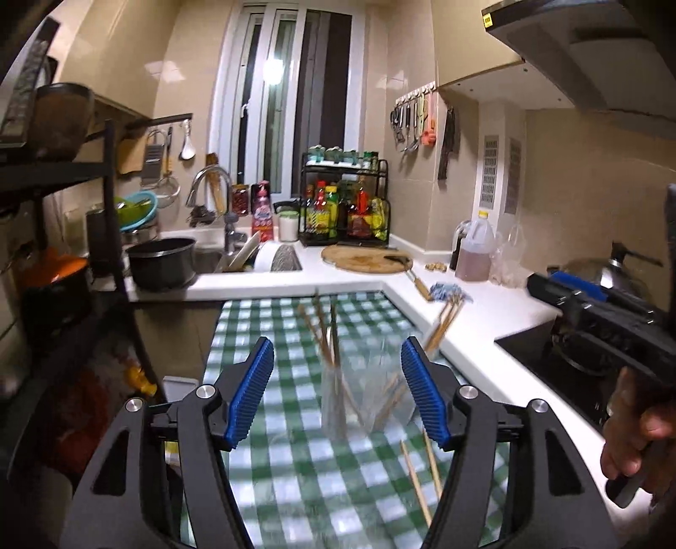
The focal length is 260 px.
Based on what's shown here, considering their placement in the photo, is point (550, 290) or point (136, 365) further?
point (136, 365)

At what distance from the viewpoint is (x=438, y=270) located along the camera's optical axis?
3.029 feet

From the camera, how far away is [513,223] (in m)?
0.846

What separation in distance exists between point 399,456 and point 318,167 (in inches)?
42.27

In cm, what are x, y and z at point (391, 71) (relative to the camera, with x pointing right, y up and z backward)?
(27.6, 105.4, -102.2)

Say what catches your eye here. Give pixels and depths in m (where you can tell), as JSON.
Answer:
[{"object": "green checked tablecloth", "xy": [296, 334], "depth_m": 0.585}, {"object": "clear plastic utensil holder", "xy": [363, 397]}]

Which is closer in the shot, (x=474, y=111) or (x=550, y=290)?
(x=550, y=290)

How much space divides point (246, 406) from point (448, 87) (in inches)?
41.35

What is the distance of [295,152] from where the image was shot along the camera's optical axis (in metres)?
1.219

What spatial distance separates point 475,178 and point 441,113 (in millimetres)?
292

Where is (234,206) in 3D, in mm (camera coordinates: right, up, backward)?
(-498, 328, -1150)

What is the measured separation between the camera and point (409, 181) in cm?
101.8

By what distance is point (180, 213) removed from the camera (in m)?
1.071

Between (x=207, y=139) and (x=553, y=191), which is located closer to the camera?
(x=553, y=191)

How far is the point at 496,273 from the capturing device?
820mm

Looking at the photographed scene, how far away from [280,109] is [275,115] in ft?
0.138

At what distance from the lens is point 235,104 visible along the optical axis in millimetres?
1074

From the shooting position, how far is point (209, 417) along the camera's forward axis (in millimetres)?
67
